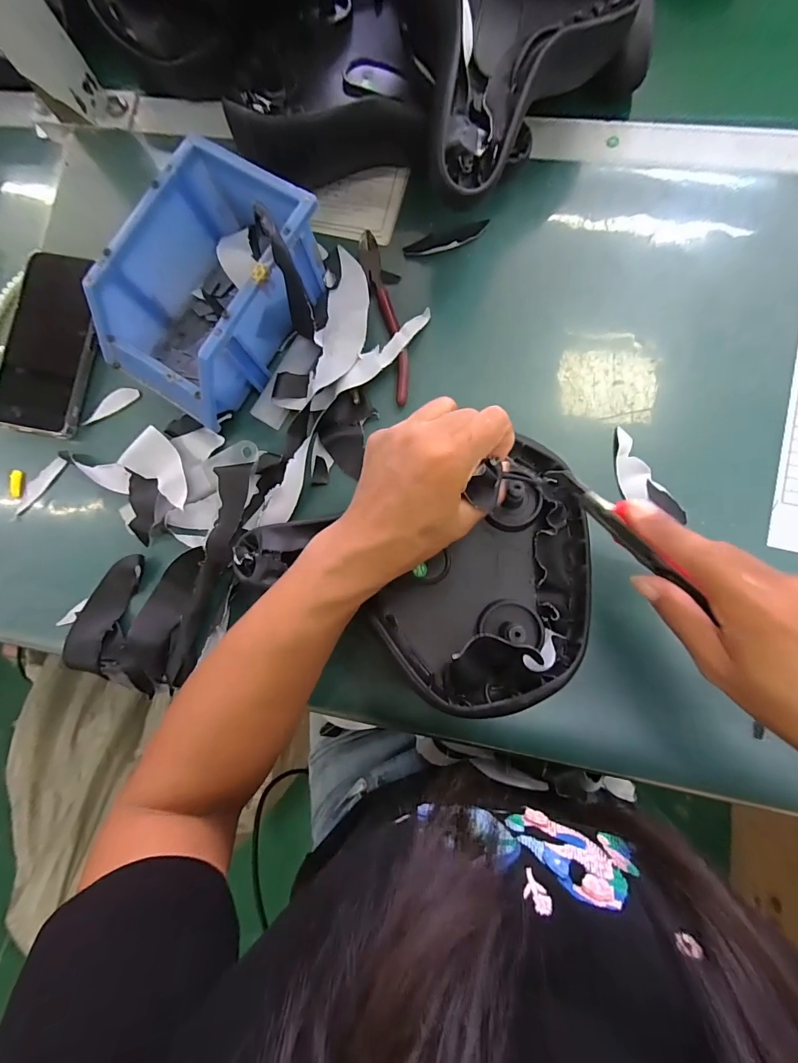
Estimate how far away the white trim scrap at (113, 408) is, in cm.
36.6
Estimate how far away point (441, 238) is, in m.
0.348
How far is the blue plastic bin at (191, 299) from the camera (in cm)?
32.7
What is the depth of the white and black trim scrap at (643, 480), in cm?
31.6
